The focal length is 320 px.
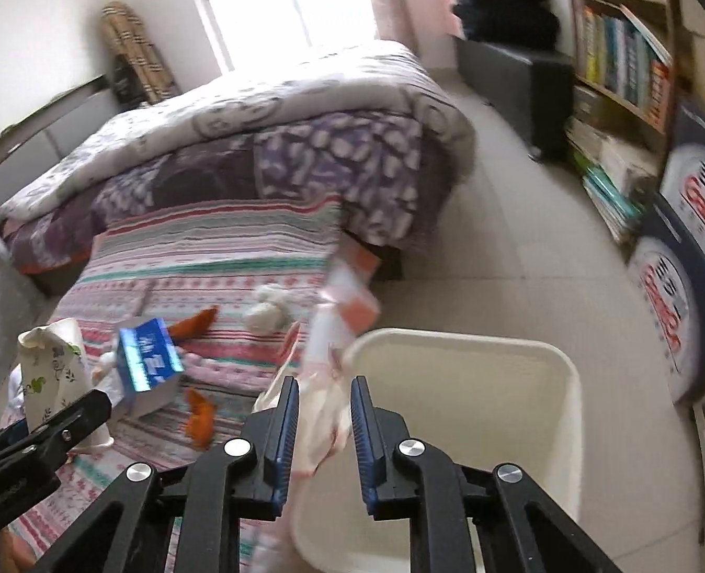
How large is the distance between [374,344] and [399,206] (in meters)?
0.269

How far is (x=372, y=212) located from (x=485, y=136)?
3.380 ft

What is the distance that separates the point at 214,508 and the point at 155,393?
0.937ft

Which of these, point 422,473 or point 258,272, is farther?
point 258,272

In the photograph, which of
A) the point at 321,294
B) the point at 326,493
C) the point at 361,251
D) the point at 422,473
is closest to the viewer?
the point at 422,473

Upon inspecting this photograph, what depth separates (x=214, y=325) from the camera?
35.6cm

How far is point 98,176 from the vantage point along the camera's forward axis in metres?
0.694

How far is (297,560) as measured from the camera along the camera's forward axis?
194mm

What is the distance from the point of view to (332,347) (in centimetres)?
31.7

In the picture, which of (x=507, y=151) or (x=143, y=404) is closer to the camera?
(x=143, y=404)

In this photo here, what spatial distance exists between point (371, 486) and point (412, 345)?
24.0cm

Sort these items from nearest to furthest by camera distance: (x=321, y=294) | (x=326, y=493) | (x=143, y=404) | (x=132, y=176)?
(x=326, y=493)
(x=143, y=404)
(x=321, y=294)
(x=132, y=176)

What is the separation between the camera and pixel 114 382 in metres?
0.296

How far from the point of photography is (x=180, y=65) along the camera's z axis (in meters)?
2.021

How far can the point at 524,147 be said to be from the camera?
3.549 feet

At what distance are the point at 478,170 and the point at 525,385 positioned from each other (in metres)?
0.906

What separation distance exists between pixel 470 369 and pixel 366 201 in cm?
29.7

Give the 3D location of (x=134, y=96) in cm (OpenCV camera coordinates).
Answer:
(-163.9, -153.2, 175.9)

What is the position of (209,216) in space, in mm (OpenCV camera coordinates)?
(-252, -128, 530)

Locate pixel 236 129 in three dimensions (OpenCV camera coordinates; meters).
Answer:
(-0.223, -0.317, 0.560)

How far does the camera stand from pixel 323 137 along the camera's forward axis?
1.612ft

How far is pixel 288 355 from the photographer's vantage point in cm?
30.8

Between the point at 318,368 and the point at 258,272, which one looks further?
the point at 258,272
